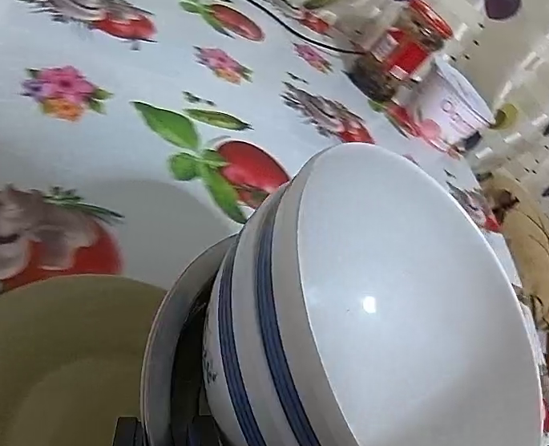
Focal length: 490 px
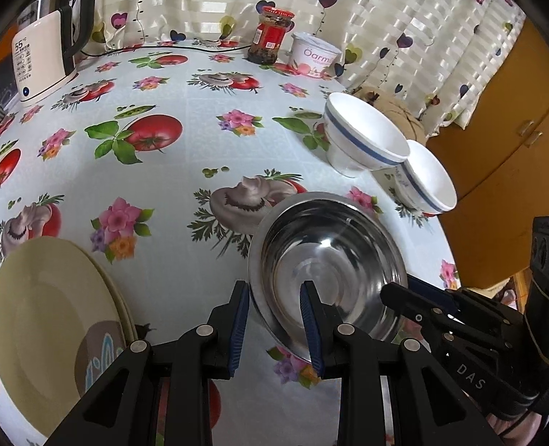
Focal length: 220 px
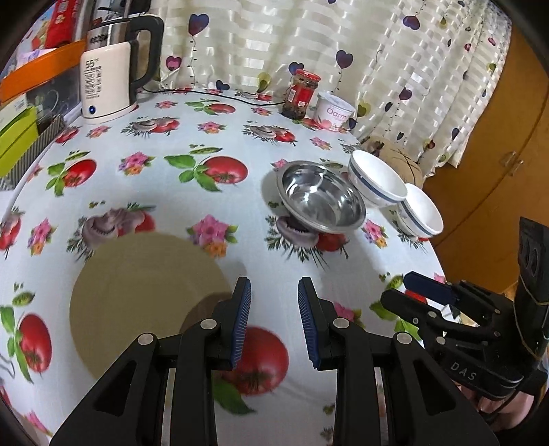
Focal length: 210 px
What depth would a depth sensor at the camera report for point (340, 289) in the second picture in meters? 0.175 metres
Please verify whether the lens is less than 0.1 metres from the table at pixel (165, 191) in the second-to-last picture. no
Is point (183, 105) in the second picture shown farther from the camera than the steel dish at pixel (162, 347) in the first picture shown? yes
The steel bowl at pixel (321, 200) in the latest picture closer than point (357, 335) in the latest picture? no
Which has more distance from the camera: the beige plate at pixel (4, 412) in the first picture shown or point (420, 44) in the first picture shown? point (420, 44) in the first picture shown
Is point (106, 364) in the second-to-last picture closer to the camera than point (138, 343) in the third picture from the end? yes
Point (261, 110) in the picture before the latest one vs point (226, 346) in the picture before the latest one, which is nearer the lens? point (226, 346) in the picture before the latest one
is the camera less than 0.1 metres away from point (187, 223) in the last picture no
